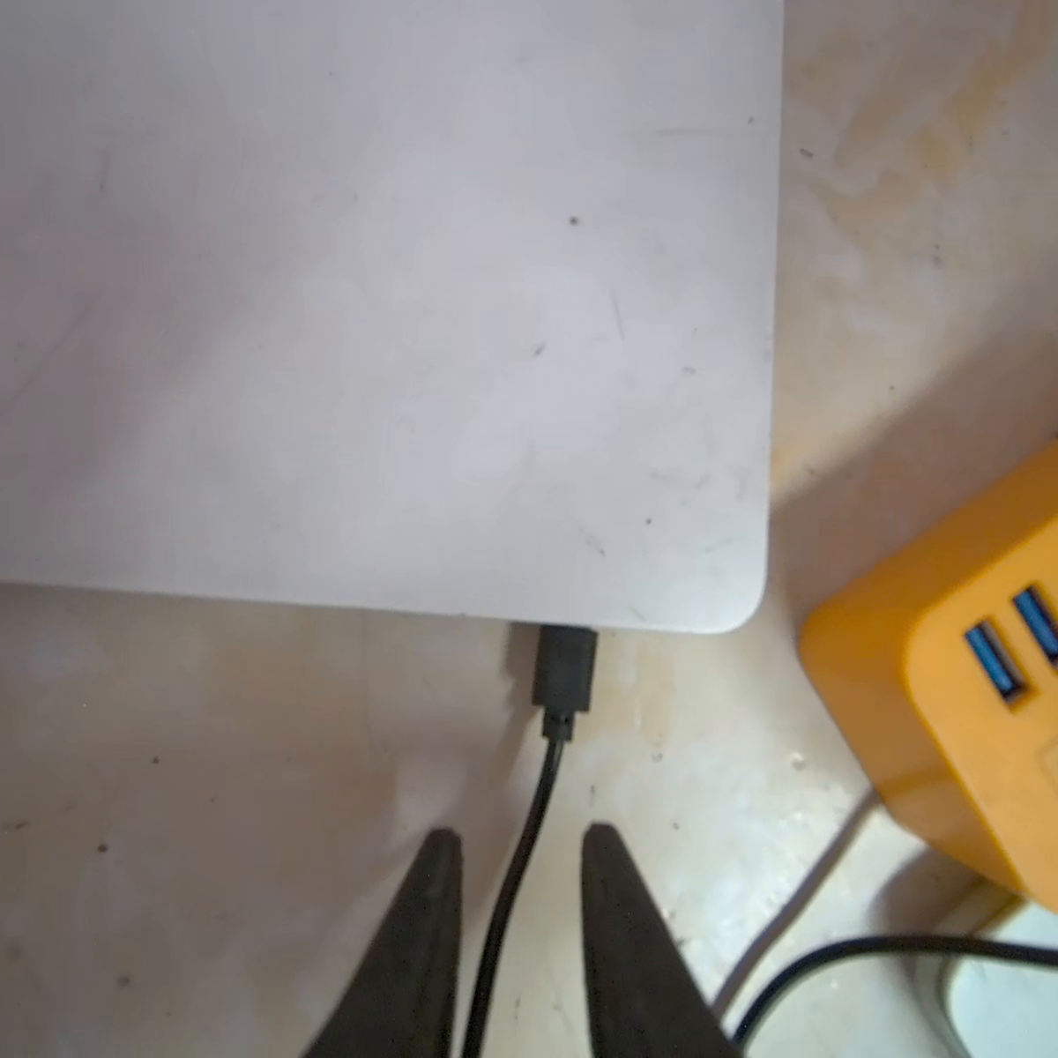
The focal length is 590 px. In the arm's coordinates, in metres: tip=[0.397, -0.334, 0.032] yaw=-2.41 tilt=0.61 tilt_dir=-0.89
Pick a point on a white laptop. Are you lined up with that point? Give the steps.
White laptop: pixel (210, 274)
Going straight down, the gripper lands at: (511, 818)
Error right in the picture ≈ -0.055 m
Error up in the picture ≈ 0.094 m
Picture right, in the arm's axes = (cos(yaw), sin(yaw)) = (cos(-2.41), sin(-2.41)) = (-0.744, -0.668)
Picture up, in the arm's axes = (-sin(yaw), cos(yaw)) = (0.668, -0.744)
Move = error right × picture right + error up × picture up = -0.055 × (-0.744, -0.668) + 0.094 × (0.668, -0.744) = (0.104, -0.033) m
Goal = tip + move = (0.397, -0.334) + (0.104, -0.033) = (0.501, -0.367) m
Distance to move = √(0.104² + (-0.033)²) = 0.109 m
Lined up (within 0.02 m)? 0.109 ≥ 0.02, so no
